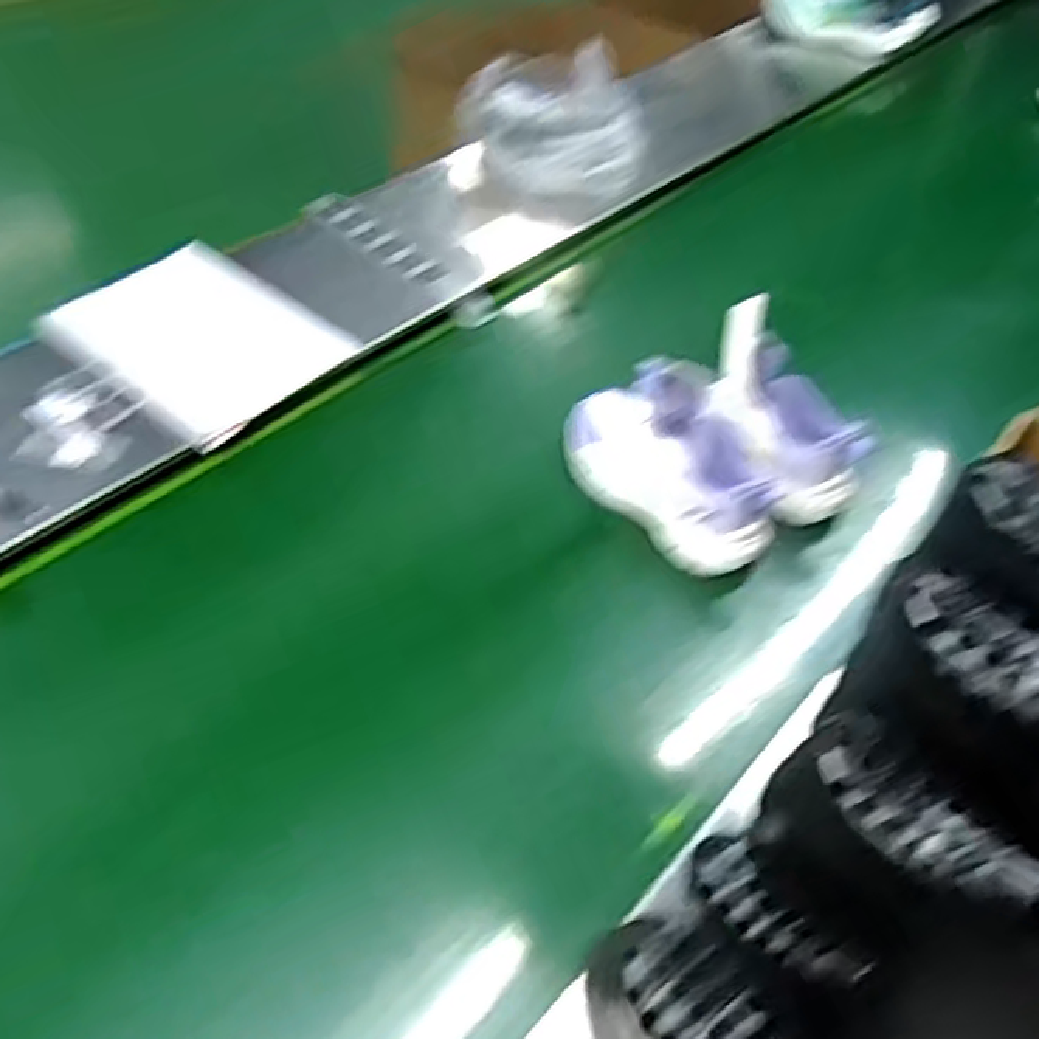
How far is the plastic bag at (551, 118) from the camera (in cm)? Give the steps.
Opposite edges: (456, 120), (643, 120)
Physical span across the line of sight ~ 23.9 cm
Span in pixels = 643 - 456 = 187 px
Focal length ~ 1000 px
Depth = focal length * physical span / span in pixels = 1000 * 23.9 / 187 = 127.8 cm
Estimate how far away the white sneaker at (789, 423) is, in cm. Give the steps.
Opposite edges: (729, 308), (844, 507)
Physical span across the line of sight ~ 21.0 cm
Span in pixels = sqrt((844 - 729)**2 + (507 - 308)**2) = 230 px
Depth = focal length * physical span / span in pixels = 1000 * 21.0 / 230 = 91.3 cm
